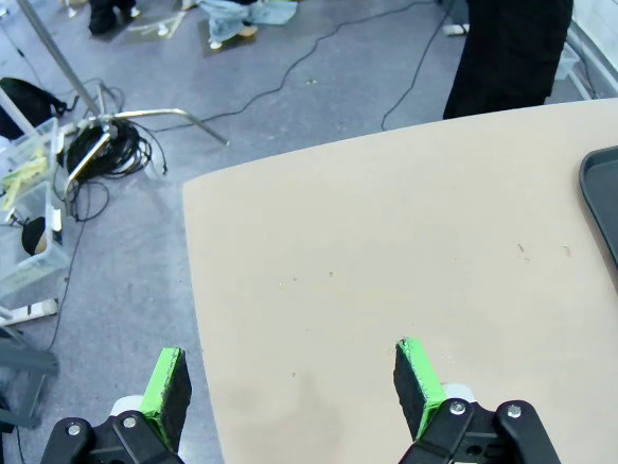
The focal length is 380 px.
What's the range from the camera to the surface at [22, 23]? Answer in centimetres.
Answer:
255 centimetres
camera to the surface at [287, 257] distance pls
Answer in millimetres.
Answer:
365 millimetres
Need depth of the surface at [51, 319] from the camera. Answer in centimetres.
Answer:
133 centimetres
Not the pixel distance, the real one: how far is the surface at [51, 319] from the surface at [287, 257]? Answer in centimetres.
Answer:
148 centimetres
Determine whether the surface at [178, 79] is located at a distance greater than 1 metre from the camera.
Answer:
yep
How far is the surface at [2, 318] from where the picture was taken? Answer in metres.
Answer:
1.34 metres
